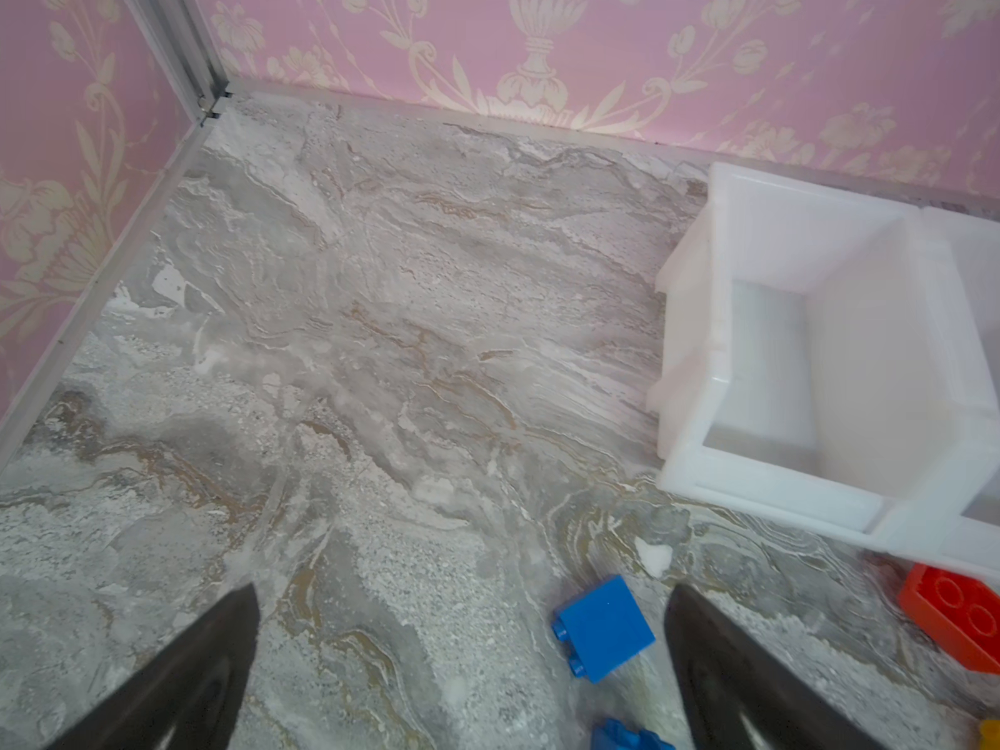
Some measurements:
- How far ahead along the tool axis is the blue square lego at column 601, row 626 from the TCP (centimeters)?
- That'd be 7.2 cm.
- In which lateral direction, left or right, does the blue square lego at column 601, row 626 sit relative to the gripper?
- right
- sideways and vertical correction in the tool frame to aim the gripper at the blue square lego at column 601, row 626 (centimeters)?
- It's 7.2 cm to the right and 11.5 cm down in the gripper's frame.
